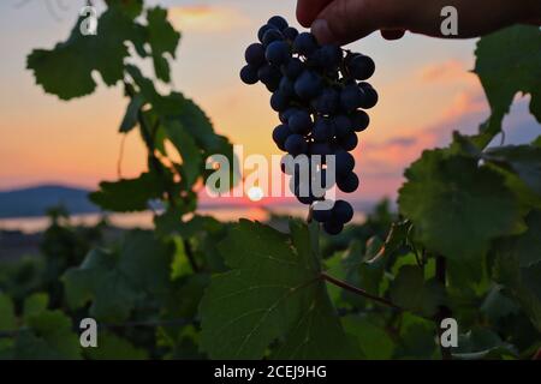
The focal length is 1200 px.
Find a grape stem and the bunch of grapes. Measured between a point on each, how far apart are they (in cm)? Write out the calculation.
Grape stem: at (360, 292), depth ≈ 73.7 cm
Bunch of grapes: at (315, 105), depth ≈ 70.3 cm
Gap across the image ≈ 11.6 cm
Depth gap = 73.7 - 70.3 = 3.4 cm
Total distance = √(gap across the image² + depth gap²) = √(11.6² + 3.4²) = 12.1 cm
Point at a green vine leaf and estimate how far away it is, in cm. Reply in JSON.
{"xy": [271, 299], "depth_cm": 73.6}
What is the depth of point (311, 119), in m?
0.720
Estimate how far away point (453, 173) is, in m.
0.605
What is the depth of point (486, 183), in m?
0.604
